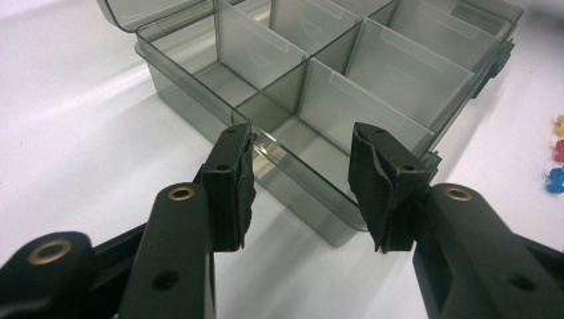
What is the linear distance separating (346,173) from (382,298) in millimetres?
59

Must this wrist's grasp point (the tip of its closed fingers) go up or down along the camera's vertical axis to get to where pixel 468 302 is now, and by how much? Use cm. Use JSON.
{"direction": "down", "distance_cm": 1.6}

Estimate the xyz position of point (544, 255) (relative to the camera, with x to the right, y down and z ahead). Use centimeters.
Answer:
(5.1, 1.9, 5.5)

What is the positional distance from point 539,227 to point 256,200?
0.141 m

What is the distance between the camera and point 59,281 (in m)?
0.046

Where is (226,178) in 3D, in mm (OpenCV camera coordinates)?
(-13, 5, 70)

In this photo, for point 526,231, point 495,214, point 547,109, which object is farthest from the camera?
point 547,109

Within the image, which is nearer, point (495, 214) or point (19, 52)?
point (495, 214)

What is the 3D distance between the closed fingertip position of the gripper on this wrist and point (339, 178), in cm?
3.7

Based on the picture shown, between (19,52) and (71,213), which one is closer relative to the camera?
(71,213)

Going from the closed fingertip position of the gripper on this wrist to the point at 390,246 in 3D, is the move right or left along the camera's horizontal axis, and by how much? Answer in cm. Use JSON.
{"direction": "right", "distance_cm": 1.8}

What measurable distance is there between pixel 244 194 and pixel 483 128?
171mm

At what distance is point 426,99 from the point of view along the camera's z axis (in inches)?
6.19

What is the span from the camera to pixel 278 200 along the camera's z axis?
0.443 ft

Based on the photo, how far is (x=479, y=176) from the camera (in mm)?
156

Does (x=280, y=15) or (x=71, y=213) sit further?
(x=280, y=15)

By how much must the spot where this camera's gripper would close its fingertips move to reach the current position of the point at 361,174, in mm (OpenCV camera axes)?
(14, -2, -25)

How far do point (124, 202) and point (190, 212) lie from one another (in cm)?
8.1

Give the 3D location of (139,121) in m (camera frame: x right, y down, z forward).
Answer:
(-0.075, -0.020, 0.151)

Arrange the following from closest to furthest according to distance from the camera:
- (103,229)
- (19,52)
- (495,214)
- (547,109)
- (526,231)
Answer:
(495,214), (103,229), (526,231), (19,52), (547,109)

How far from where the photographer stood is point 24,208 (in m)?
0.120

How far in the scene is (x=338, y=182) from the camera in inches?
5.63

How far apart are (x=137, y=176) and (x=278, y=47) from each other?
3.58 inches

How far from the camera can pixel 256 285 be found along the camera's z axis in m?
0.113

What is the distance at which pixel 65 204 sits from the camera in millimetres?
123

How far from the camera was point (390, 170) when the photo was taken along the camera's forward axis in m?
0.071
